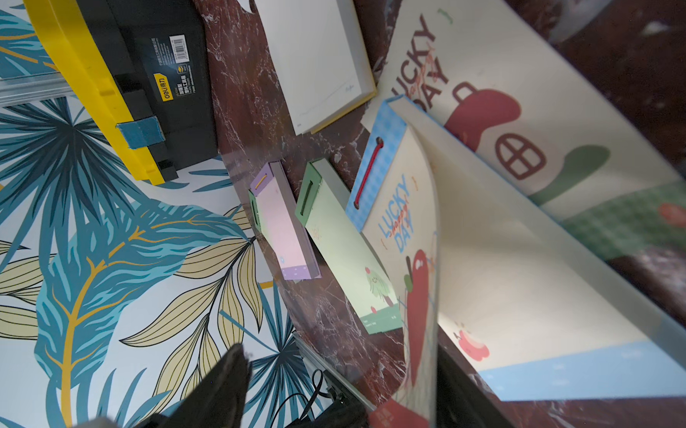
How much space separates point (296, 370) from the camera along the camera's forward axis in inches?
28.69

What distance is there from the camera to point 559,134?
9.4cm

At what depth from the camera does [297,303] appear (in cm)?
53.7

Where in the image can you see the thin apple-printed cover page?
(417, 300)

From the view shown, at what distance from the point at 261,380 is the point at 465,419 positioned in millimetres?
751

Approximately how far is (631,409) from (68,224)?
2.673ft

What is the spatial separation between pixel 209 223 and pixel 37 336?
1.197 ft

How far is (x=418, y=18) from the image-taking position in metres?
0.116

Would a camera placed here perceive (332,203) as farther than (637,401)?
Yes

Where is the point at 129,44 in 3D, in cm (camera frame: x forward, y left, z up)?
(31.8, 27.6, 20.4)

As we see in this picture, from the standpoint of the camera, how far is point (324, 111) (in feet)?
0.596

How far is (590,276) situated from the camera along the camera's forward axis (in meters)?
0.093

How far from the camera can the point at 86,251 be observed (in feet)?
1.754

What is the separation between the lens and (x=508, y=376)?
13.5 centimetres

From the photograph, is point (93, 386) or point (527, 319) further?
point (93, 386)

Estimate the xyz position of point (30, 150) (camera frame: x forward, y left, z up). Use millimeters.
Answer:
(510, 652, 124)

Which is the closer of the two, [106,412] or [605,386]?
[605,386]

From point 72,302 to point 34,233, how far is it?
15.0 centimetres
